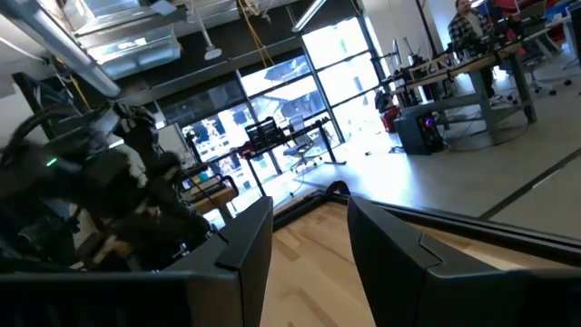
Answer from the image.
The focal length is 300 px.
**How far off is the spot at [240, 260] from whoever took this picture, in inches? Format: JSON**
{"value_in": 2.4}

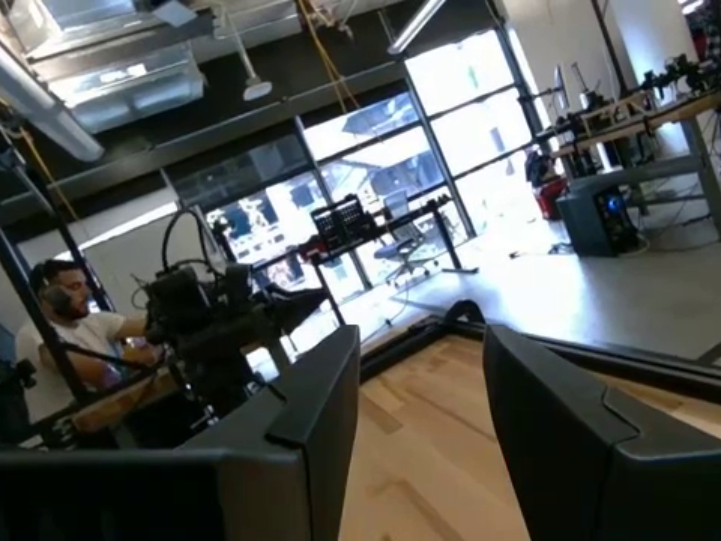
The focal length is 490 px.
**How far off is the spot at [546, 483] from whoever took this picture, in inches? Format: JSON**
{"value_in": 3.0}

